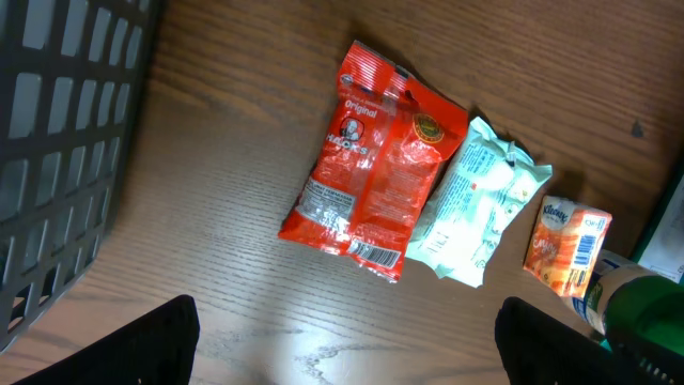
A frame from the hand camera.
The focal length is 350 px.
**Question:** If the end effector travels 10 centimeters straight along where it's pointed, does it stop short of the red snack bag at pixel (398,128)? (yes/no)
**Answer:** Yes.

**Question:** To get my fingers lined up with the red snack bag, which way and how far do I move sideways (centimetres)?
**Answer:** 4.1 centimeters right.

**Question:** What advance is still needed to bring the fingertips level with the pale green packet (centimetres)?
**Answer:** 18.7 centimeters.

**Question:** How far does the pale green packet sit to either side of the jaws (centimetres)?
**Answer:** 12.0 centimeters right.

